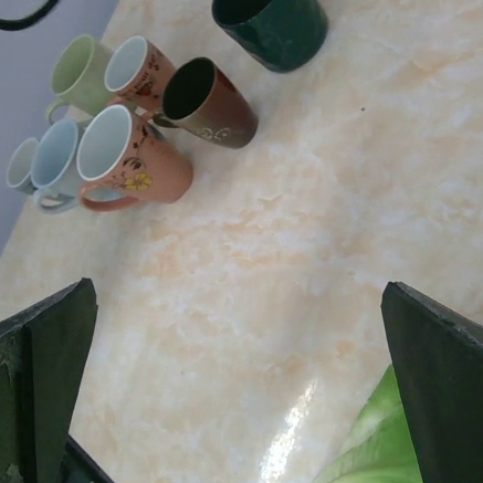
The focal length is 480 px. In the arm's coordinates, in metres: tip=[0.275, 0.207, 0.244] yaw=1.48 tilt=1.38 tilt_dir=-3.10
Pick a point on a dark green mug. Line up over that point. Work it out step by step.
Dark green mug: at (270, 13)
Spot straight below the gripper: (443, 384)
Gap right in the image ≈ -0.069 m
Gap up in the image ≈ 0.311 m
Image right, in the arm's axes = (cos(yaw), sin(yaw)) = (cos(1.48), sin(1.48)) = (0.091, 0.996)
Image up, in the arm's axes = (-sin(yaw), cos(yaw)) = (-0.996, 0.091)
Move = gap right * image right + gap up * image up = -0.069 * (0.091, 0.996) + 0.311 * (-0.996, 0.091) = (-0.316, -0.040) m
Target = tip + move = (0.275, 0.207) + (-0.316, -0.040) = (-0.041, 0.167) m
Length of the move = sqrt((-0.316)^2 + (-0.040)^2) = 0.319 m
Lined up already (within 0.02 m)? 0.319 >= 0.02, so no
